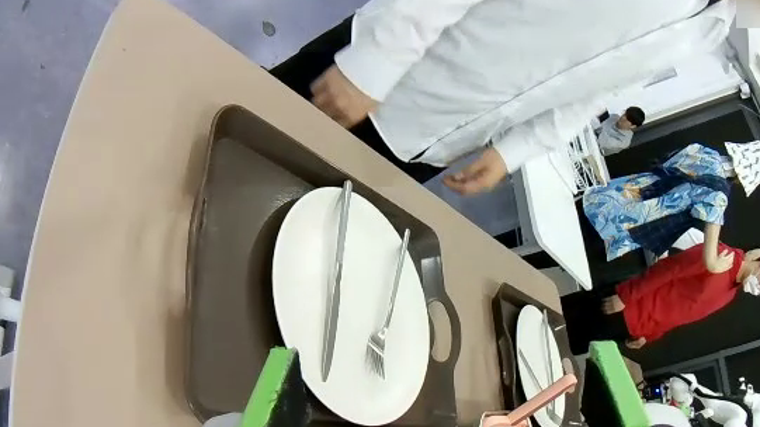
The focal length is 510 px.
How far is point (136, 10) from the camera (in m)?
0.382
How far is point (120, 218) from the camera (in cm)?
32.7
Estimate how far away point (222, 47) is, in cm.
47.4
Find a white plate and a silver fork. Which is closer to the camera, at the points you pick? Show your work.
White plate: pixel (368, 399), depth: about 49.0 cm
Silver fork: pixel (377, 342), depth: about 54.4 cm
Compare the depths: 49.0 < 54.4
Closer to the camera: white plate
